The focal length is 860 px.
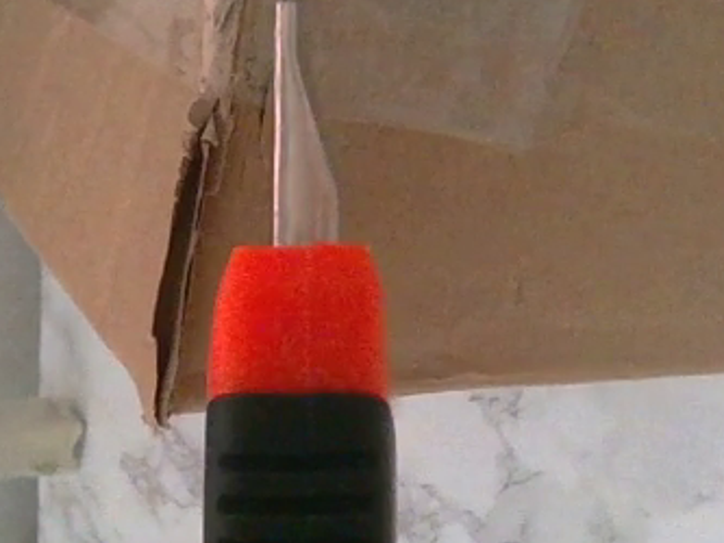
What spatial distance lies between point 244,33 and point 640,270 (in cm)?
9.5

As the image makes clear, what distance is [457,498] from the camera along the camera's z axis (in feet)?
0.954

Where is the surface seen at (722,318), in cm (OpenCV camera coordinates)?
(7.3, 1.0, 17.8)

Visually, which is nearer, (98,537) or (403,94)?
(403,94)

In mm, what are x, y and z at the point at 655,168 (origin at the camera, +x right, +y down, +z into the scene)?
(49, -17, 148)

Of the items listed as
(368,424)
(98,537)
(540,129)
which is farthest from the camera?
(98,537)

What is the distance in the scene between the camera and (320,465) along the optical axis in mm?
65

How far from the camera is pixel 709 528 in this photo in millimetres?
221

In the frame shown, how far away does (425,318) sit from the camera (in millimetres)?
131

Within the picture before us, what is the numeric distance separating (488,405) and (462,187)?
16.8 centimetres

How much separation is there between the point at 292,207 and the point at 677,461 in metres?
0.183

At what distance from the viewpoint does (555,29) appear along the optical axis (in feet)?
0.402

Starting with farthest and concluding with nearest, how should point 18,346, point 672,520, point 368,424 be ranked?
point 18,346, point 672,520, point 368,424

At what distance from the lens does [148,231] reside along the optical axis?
0.098 m

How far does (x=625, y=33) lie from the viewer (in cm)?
13.0

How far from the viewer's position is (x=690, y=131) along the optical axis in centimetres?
14.8

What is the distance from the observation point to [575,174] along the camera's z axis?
0.452ft

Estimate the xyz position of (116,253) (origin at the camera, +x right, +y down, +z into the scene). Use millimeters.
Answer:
(-31, -2, 105)

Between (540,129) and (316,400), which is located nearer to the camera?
(316,400)

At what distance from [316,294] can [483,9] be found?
60mm

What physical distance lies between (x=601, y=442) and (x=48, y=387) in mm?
484

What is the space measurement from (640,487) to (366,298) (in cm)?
19.3
